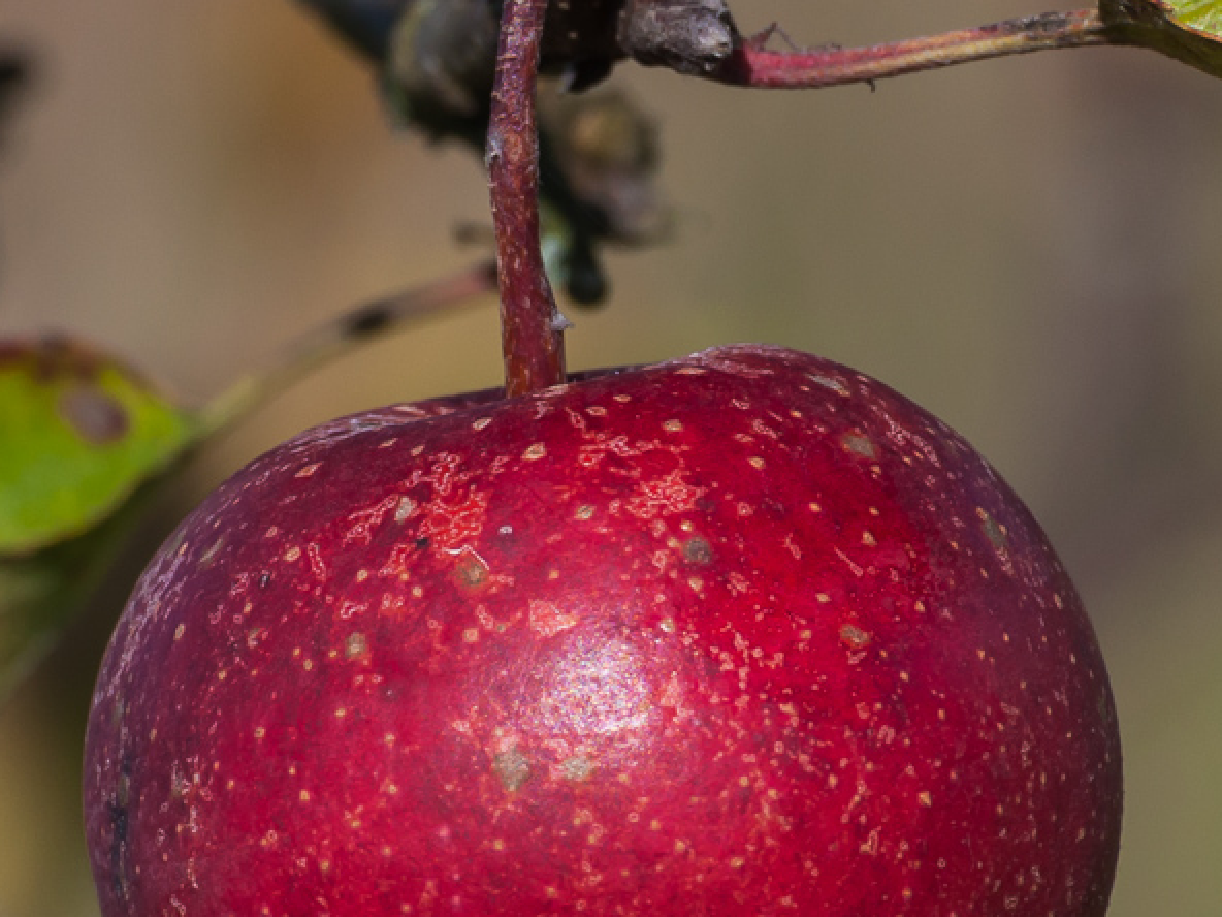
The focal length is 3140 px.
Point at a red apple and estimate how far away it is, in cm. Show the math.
Pixel: (607, 808)
Opposite edges: (95, 868), (1111, 759)
Span in the image = √((1111 − 95)² + (868 − 759)²) = 1022 px
True span ≈ 5.6 cm
Distance = focal length × true span / span in the image = 3140 × 5.6 / 1022 = 17.2 cm
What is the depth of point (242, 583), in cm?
17.8
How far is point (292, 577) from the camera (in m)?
0.18
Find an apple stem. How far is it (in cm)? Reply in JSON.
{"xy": [517, 112], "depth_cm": 16.6}
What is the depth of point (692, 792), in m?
0.17
